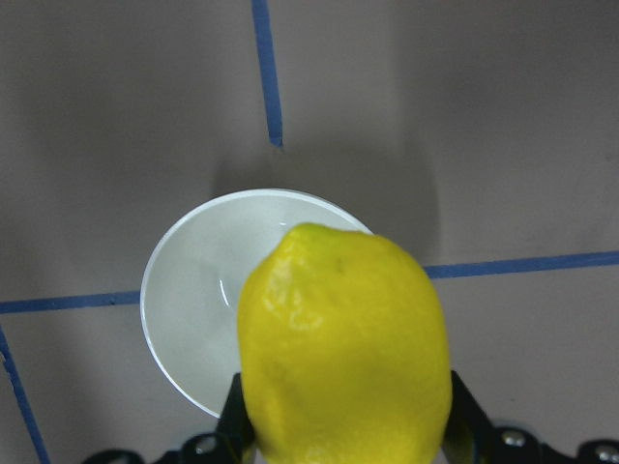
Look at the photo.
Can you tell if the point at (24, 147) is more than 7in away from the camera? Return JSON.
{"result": true}
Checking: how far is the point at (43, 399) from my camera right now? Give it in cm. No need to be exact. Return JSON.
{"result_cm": 37}
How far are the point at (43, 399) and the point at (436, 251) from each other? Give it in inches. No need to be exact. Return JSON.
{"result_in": 13}
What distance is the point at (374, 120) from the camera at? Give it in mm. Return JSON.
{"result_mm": 284}
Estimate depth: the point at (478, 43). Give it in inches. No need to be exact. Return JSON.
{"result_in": 11}
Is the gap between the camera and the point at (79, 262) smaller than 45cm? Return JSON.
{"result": true}
